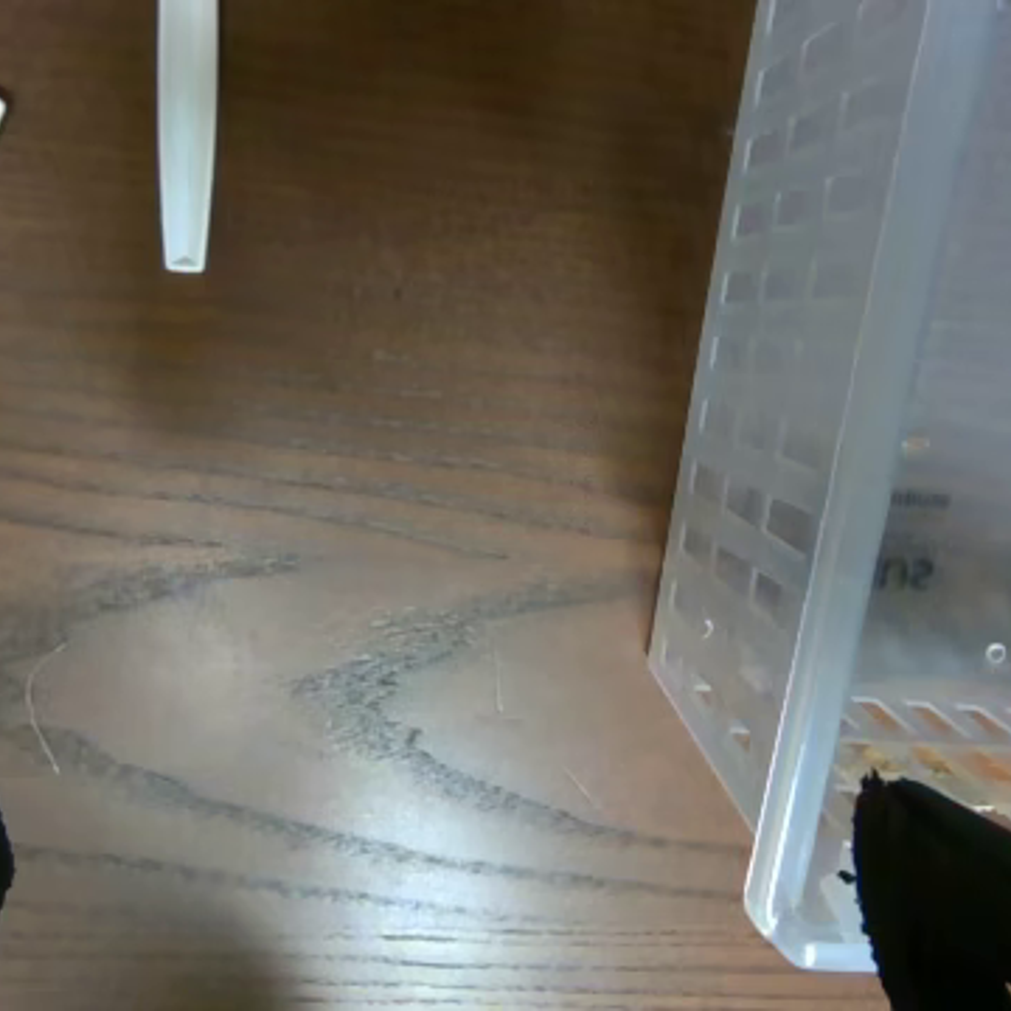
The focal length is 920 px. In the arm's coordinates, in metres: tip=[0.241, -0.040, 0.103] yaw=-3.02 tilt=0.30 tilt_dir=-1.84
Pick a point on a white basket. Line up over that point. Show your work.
White basket: pixel (984, 608)
Spot straight below the gripper: (357, 561)
Error right in the picture: about 0.156 m
Error up in the picture: about -0.013 m
Picture right, in the arm's axes = (cos(yaw), sin(yaw)) = (cos(-3.02), sin(-3.02)) = (-0.993, -0.121)
Picture up, in the arm's axes = (-sin(yaw), cos(yaw)) = (0.121, -0.993)
Move = error right * picture right + error up * picture up = 0.156 * (-0.993, -0.121) + (-0.013) * (0.121, -0.993) = (-0.156, -0.006) m
New position = tip + move = (0.241, -0.040) + (-0.156, -0.006) = (0.085, -0.046) m
Length of the move = sqrt((-0.156)^2 + (-0.006)^2) = 0.156 m
Lined up to begin with (within 0.02 m)? 0.156 >= 0.02, so no
